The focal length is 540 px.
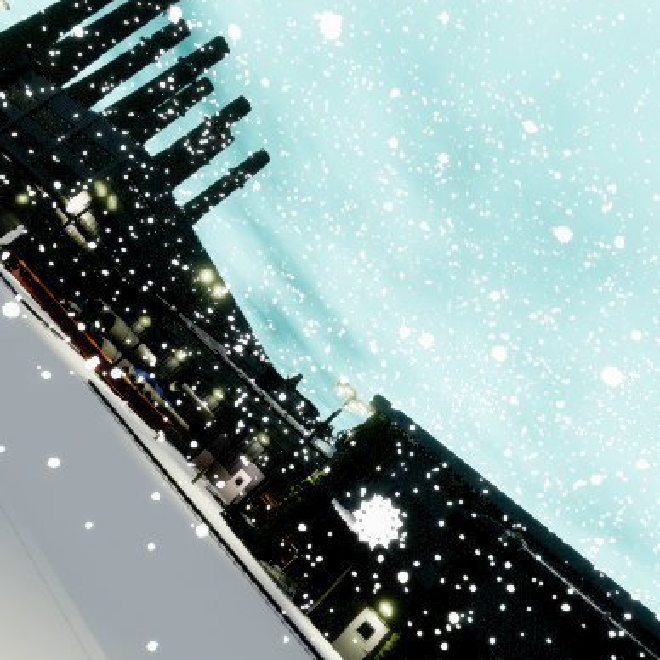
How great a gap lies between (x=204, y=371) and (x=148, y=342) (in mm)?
6932

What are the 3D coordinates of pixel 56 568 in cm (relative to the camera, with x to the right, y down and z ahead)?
(-413, 364, 797)

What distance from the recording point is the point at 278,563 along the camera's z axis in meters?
33.4

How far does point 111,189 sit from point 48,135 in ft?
35.1

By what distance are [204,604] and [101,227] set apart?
145 feet

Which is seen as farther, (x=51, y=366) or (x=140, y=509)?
(x=51, y=366)

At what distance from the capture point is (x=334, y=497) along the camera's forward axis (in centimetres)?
2717

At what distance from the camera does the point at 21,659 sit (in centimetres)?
499

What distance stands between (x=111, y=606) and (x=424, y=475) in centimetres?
2093

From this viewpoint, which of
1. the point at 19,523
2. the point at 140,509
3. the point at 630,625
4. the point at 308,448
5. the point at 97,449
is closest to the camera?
the point at 19,523

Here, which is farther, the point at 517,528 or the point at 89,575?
the point at 517,528

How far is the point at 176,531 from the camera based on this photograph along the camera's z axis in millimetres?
17354

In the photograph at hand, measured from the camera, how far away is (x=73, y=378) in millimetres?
27149

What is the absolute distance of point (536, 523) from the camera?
23.5 metres

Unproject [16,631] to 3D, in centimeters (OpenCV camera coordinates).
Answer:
(-321, 309, 530)

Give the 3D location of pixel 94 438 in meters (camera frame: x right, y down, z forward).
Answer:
(-8.17, 3.85, 18.94)

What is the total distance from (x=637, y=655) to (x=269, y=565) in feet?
61.4

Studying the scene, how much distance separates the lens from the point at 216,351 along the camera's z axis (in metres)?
47.4

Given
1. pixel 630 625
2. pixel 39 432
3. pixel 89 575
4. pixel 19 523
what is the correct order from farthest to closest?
1. pixel 630 625
2. pixel 39 432
3. pixel 89 575
4. pixel 19 523

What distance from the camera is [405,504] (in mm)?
26711

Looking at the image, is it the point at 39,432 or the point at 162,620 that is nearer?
the point at 162,620

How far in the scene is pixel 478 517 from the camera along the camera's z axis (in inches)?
953

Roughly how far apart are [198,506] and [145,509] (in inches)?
341
